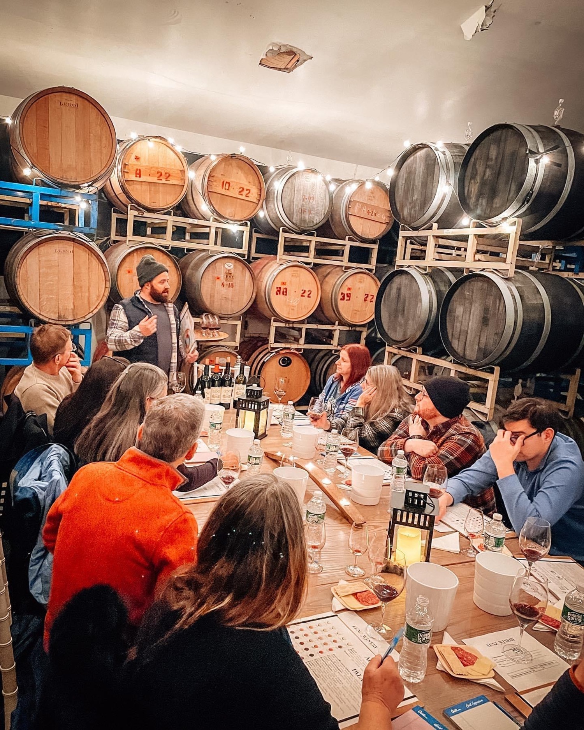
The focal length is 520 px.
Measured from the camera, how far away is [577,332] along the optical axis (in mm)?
4172

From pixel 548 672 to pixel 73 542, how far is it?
1.45m

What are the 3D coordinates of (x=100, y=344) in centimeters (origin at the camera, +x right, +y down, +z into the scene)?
(-195, -21, 533)

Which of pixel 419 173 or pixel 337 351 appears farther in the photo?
pixel 337 351

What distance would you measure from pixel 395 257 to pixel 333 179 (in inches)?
56.6

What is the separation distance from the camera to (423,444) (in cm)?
310

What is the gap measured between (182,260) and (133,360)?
1.71 m

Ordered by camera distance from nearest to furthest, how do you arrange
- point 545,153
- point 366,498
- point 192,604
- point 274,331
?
1. point 192,604
2. point 366,498
3. point 545,153
4. point 274,331

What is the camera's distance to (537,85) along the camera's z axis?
14.4ft

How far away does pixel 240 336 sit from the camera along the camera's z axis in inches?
261

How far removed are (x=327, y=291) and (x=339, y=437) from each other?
3.24m

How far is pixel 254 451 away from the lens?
2.68 m

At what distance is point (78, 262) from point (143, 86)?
1959 millimetres

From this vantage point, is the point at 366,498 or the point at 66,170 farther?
the point at 66,170

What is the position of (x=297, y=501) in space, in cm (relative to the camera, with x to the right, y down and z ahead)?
(1, 37, 141)

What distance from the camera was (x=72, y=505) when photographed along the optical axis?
1.65 m

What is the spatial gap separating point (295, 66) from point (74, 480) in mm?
3974

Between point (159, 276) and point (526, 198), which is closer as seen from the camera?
point (526, 198)

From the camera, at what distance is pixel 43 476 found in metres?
2.13

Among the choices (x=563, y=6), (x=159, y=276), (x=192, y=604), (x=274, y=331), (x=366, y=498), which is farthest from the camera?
(x=274, y=331)

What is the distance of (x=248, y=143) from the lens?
22.1ft

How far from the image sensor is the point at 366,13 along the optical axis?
137 inches

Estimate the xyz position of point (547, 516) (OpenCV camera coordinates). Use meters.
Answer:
(1.21, 0.72, 2.48)
